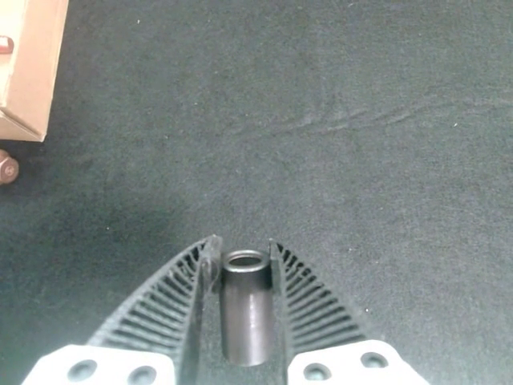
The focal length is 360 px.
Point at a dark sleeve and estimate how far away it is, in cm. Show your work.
Position in the image: (244, 309)
Edges: (246, 250), (246, 366)
Size in pixels = 366 − 250 = 116 px
Physical size ≈ 4.0 cm
Depth = focal length × physical size ÷ size in pixels = 360 × 4.0 ÷ 116 = 12.4 cm
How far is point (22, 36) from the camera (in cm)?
18.9
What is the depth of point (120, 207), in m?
0.21
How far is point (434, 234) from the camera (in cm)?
21.1
